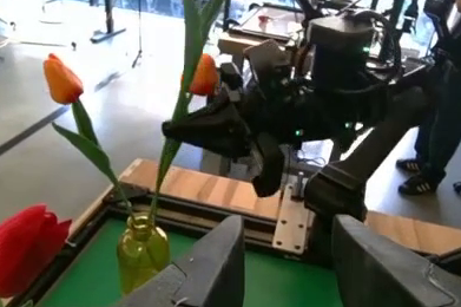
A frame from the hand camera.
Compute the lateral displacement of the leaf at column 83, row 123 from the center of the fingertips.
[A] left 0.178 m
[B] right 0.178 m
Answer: A
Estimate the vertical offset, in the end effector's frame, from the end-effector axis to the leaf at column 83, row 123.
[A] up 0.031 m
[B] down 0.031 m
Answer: B
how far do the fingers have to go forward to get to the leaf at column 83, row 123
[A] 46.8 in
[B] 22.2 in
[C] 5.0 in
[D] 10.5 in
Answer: D
